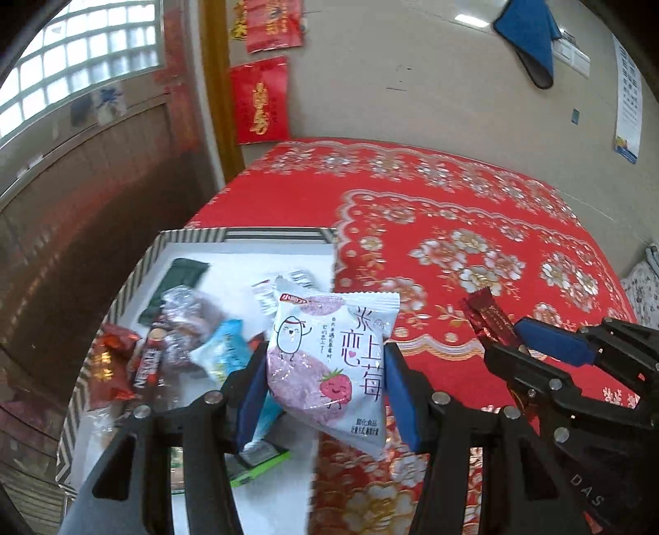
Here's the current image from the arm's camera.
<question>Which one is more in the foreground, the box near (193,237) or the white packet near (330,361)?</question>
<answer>The white packet</answer>
